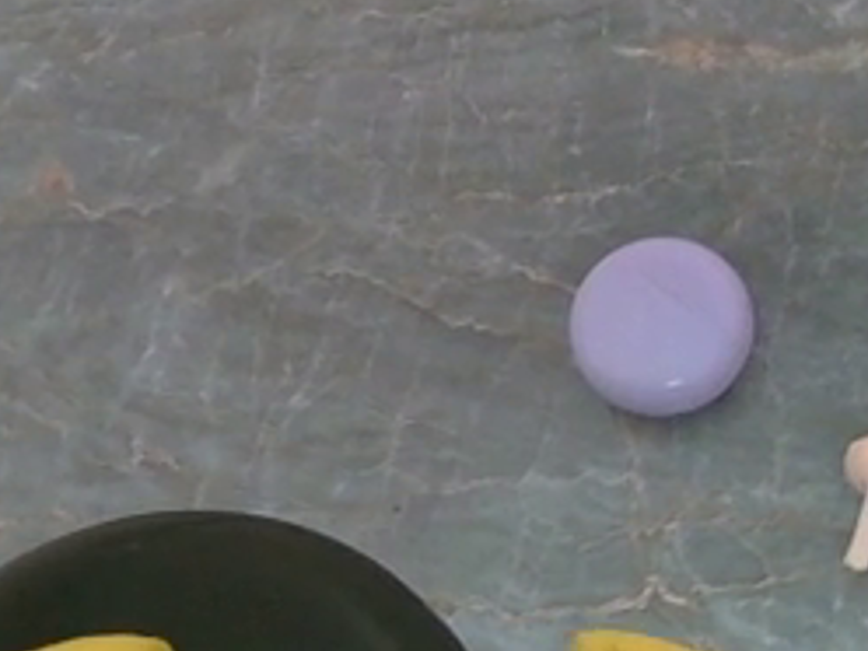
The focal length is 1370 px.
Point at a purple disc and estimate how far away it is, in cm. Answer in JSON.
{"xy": [663, 309], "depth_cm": 36.5}
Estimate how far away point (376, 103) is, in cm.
46.7
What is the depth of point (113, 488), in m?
0.438
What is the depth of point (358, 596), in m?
0.097
